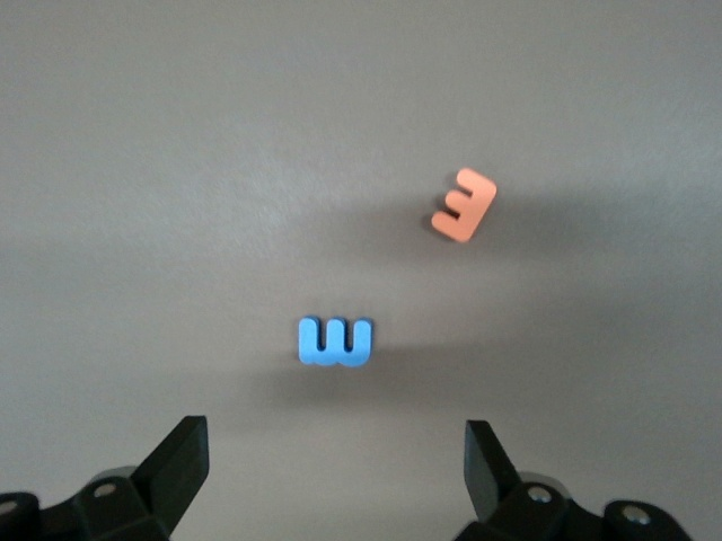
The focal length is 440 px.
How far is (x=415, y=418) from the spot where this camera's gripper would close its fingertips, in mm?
59

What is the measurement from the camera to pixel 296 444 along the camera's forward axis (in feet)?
0.72

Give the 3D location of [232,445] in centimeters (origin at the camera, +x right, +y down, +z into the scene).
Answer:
(-6.6, 8.6, 21.9)

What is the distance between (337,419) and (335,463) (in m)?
0.03

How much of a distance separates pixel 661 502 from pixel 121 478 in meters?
0.23

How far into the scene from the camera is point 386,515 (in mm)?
223

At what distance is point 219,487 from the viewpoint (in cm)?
22.3

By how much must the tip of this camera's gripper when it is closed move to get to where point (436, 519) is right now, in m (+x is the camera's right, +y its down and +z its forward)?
(0.047, 0.061, 0.056)

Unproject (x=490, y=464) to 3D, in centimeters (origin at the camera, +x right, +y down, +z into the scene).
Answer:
(3.5, 5.3, 12.0)

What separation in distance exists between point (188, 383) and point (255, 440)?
43mm

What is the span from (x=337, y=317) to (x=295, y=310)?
0.066 ft

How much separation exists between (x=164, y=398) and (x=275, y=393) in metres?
0.06

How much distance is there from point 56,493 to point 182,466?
0.503 feet

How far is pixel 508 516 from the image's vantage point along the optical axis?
3.69 inches

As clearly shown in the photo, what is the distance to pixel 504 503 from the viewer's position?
0.335 ft

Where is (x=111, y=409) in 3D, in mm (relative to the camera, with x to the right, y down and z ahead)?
(-126, 67, 216)

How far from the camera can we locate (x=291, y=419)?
21.6 cm

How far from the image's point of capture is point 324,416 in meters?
0.21

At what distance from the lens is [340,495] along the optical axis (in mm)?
224

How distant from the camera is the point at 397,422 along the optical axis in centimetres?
21.2

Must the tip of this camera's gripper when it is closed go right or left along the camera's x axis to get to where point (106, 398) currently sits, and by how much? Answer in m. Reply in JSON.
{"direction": "left", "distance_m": 0.117}
